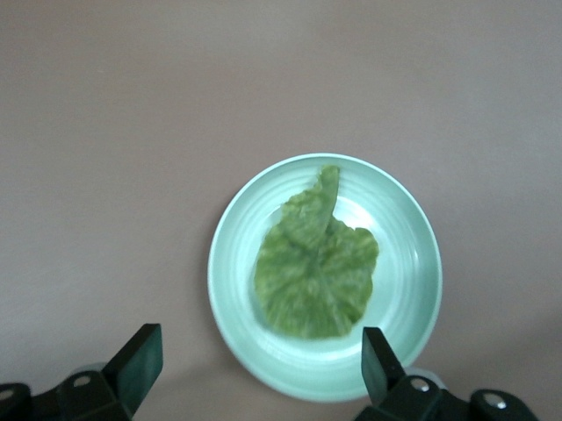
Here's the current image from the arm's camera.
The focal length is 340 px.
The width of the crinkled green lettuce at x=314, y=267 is 10.0 centimeters.
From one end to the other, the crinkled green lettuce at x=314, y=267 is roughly 14.6 centimeters.
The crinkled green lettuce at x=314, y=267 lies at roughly 28.5 centimeters from the camera.
